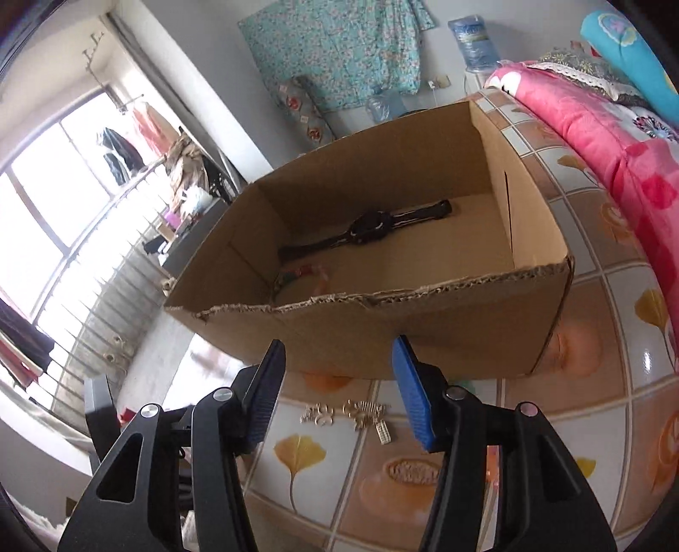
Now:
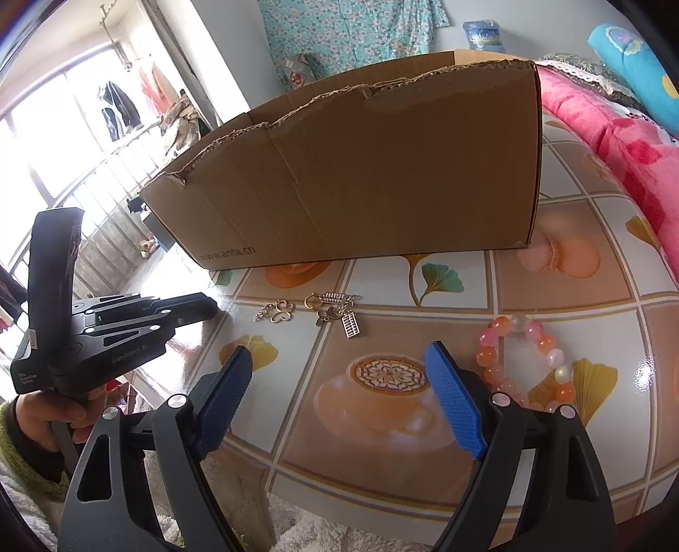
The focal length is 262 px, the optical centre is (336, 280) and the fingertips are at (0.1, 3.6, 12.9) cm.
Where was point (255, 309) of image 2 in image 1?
[299, 410]
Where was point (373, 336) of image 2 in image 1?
[401, 442]
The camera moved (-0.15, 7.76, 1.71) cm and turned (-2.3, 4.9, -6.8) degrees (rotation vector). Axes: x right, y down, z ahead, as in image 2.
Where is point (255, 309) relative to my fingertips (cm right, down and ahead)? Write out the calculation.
In image 1: (299, 410)
Lens distortion: too large to triangulate
Estimated depth ≈ 19.0 cm
Right of the camera ≈ -6.1 cm
Down from the camera ≈ 2.1 cm
From the fingertips = (right, down, depth) − fingertips = (-6.1, 2.1, 19.0) − (0.1, 3.6, 12.9) = (-6.2, -1.5, 6.1) cm
If I closed now, would that point be between the fingertips? no
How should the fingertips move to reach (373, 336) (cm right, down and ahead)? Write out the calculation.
In image 1: (401, 442)
Lens distortion: too large to triangulate
Estimated depth ≈ 14.0 cm
Right of the camera = (x − centre x) × depth ÷ focal length = (373 − 336) × 14.0 ÷ 262 = 2.0 cm
Down from the camera = (y − centre y) × depth ÷ focal length = (336 − 280) × 14.0 ÷ 262 = 3.0 cm
From the fingertips = (right, down, depth) − fingertips = (2.0, 3.0, 14.0) − (0.1, 3.6, 12.9) = (1.9, -0.6, 1.1) cm
If I closed now, would that point be between the fingertips? maybe
